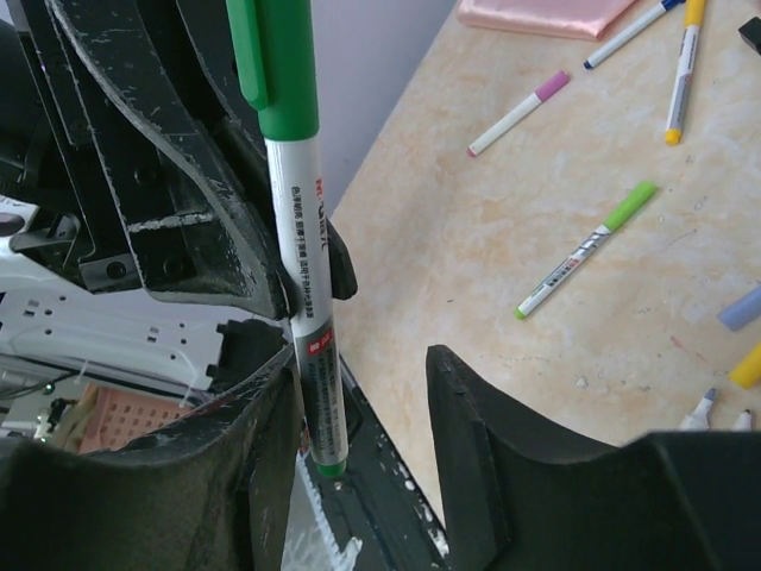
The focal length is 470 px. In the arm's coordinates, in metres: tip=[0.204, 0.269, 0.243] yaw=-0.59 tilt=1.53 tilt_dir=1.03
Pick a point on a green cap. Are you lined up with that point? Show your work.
Green cap: pixel (643, 193)
Going straight down, the gripper lands at: (368, 352)
Gap right in the image ≈ 0.059 m
Gap up in the image ≈ 0.184 m
Image right, in the arm's axes = (cos(yaw), sin(yaw)) = (cos(-0.59), sin(-0.59)) = (0.831, -0.556)
Image up, in the arm's axes = (-sin(yaw), cos(yaw)) = (0.556, 0.831)
Move = gap right × image right + gap up × image up = 0.059 × (0.831, -0.556) + 0.184 × (0.556, 0.831) = (0.151, 0.120) m
Target = tip + move = (0.204, 0.269) + (0.151, 0.120) = (0.355, 0.389) m
Length of the move = √(0.151² + 0.120²) = 0.193 m
Lined up (within 0.02 m)? 0.193 ≥ 0.02, so no
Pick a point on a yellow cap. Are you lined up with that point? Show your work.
Yellow cap: pixel (746, 374)
Going straight down, the gripper lands at: (368, 352)
Gap right in the image ≈ 0.063 m
Gap up in the image ≈ 0.039 m, ignoring height (the point only appears below the landing spot because of the viewpoint)
Image right, in the arm's axes = (cos(yaw), sin(yaw)) = (cos(-0.59), sin(-0.59)) = (0.831, -0.556)
Image up, in the arm's axes = (-sin(yaw), cos(yaw)) = (0.556, 0.831)
Move = gap right × image right + gap up × image up = 0.063 × (0.831, -0.556) + 0.039 × (0.556, 0.831) = (0.074, -0.003) m
Target = tip + move = (0.204, 0.269) + (0.074, -0.003) = (0.278, 0.266) m
Length of the move = √(0.074² + (-0.003)²) = 0.074 m
Lined up (within 0.02 m)? 0.074 ≥ 0.02, so no
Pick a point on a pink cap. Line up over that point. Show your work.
Pink cap: pixel (561, 77)
Going straight down, the gripper lands at: (368, 352)
Gap right in the image ≈ 0.041 m
Gap up in the image ≈ 0.357 m
Image right, in the arm's axes = (cos(yaw), sin(yaw)) = (cos(-0.59), sin(-0.59)) = (0.831, -0.556)
Image up, in the arm's axes = (-sin(yaw), cos(yaw)) = (0.556, 0.831)
Move = gap right × image right + gap up × image up = 0.041 × (0.831, -0.556) + 0.357 × (0.556, 0.831) = (0.233, 0.274) m
Target = tip + move = (0.204, 0.269) + (0.233, 0.274) = (0.437, 0.543) m
Length of the move = √(0.233² + 0.274²) = 0.360 m
Lined up already (within 0.02 m)? 0.360 ≥ 0.02, so no
